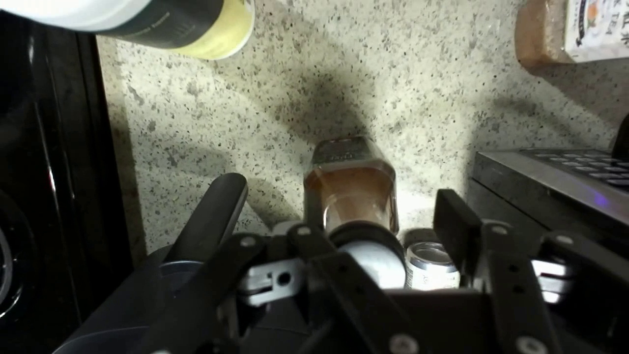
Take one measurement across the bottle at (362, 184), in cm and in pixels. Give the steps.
True size ≈ 6.0 cm
Edge pixels: (304, 186), (395, 184)
Size in pixels = sqrt((395 - 304)^2 + (186 - 184)^2) = 91 px
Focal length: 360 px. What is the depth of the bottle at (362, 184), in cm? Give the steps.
Depth = focal length * true size / size in pixels = 360 * 6.0 / 91 = 23.7 cm
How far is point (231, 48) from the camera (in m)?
0.32
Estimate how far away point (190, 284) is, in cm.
9.7
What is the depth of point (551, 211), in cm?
21.9
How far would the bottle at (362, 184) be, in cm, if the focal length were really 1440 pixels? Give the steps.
Depth = focal length * true size / size in pixels = 1440 * 6.0 / 91 = 94.9 cm
